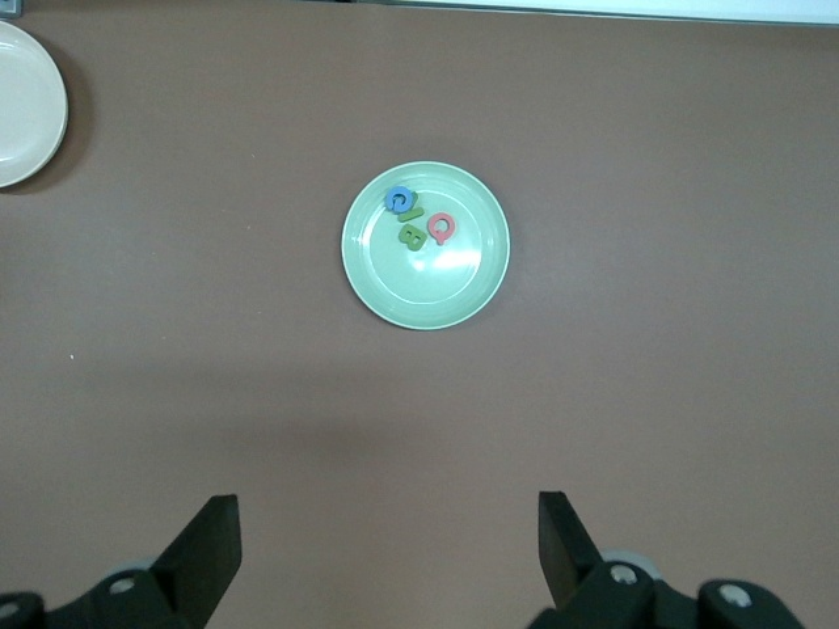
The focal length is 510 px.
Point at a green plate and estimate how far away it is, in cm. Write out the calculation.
Pixel: (433, 287)
Edges: (426, 161), (426, 329)
Span in pixels = 329 - 161 = 168 px
Real span: about 19.9 cm
Depth = focal length * real span / span in pixels = 510 * 19.9 / 168 = 60.4 cm
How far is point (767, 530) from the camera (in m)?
0.630
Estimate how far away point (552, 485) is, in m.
0.629
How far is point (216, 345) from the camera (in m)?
0.624
